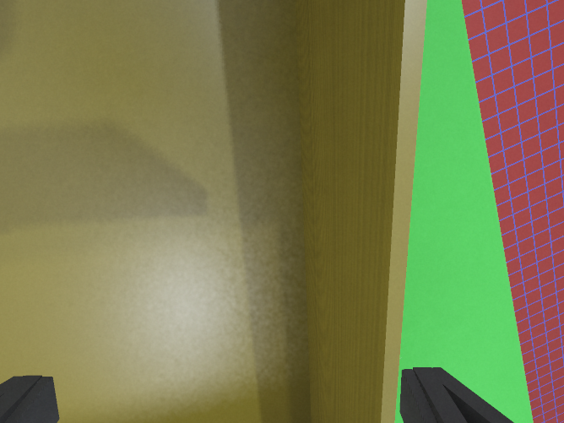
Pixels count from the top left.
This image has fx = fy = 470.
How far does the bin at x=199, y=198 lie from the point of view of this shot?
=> 6.7 in
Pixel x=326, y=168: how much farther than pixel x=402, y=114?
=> 2.1 in
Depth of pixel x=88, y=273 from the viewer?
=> 6.9 in
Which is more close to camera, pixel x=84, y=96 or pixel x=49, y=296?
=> Pixel x=84, y=96
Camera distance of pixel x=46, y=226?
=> 6.4 in
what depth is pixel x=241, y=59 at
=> 6.0 in
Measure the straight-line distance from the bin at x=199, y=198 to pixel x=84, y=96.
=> 2.0 in
